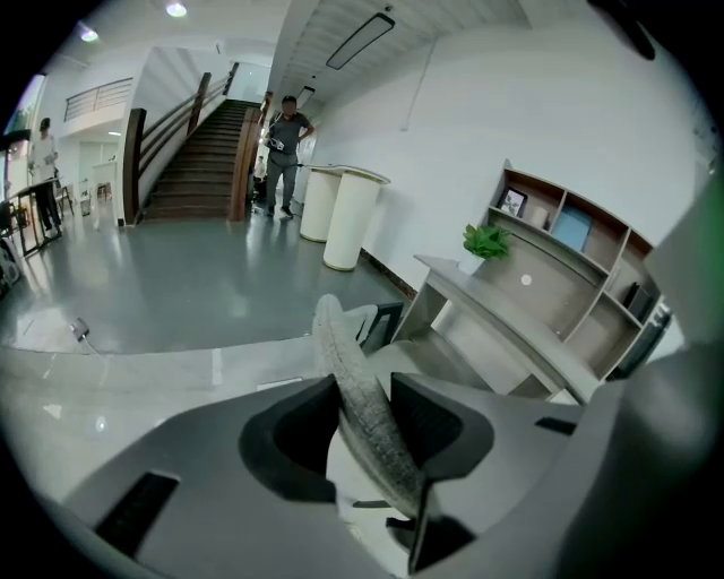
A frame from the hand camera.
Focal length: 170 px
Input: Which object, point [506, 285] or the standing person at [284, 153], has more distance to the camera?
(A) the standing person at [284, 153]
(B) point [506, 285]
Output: A
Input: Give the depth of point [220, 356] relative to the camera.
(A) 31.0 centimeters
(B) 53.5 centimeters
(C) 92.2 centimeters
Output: B
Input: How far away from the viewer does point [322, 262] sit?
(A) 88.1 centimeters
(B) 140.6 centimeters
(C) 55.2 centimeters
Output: B
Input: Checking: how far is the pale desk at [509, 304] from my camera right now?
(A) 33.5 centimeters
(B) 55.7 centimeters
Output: B
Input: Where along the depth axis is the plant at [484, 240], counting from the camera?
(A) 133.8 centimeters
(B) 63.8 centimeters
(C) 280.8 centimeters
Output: B
